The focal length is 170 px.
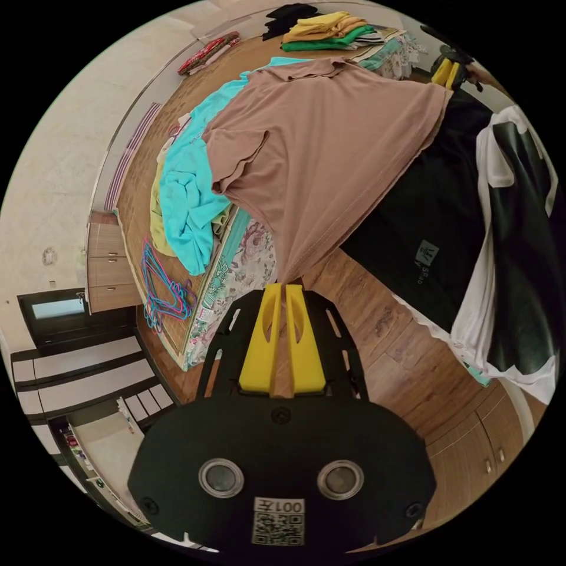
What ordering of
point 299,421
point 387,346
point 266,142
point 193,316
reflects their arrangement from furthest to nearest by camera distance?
point 387,346 → point 193,316 → point 266,142 → point 299,421

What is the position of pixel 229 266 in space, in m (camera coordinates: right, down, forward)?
(-0.159, -0.056, 0.434)

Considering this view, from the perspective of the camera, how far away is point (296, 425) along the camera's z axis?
0.043 m

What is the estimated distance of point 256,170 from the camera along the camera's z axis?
0.292 m

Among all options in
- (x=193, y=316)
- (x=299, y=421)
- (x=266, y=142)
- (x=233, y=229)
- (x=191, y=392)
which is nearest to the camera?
(x=299, y=421)

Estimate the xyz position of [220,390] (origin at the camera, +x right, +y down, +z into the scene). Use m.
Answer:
(-0.028, 0.042, 0.057)

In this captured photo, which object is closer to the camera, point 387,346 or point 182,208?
point 182,208

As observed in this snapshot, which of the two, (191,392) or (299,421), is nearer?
(299,421)

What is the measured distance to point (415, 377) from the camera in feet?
2.401

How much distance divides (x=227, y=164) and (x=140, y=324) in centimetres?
356.9

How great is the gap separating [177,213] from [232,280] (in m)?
0.297

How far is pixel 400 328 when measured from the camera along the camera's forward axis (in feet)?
2.470

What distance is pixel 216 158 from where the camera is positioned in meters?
0.316

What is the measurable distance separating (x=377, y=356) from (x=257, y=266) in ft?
2.674

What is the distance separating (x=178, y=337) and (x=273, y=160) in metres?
0.664

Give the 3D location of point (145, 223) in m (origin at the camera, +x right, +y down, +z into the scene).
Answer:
(-0.776, -0.349, 0.661)

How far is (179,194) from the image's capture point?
1.358 ft

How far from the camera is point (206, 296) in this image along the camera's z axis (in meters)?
0.457

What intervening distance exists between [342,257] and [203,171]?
73.4 cm

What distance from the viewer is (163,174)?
500 mm

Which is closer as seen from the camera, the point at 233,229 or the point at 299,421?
the point at 299,421

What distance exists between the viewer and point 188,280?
0.478 m

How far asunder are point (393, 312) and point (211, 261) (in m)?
0.858
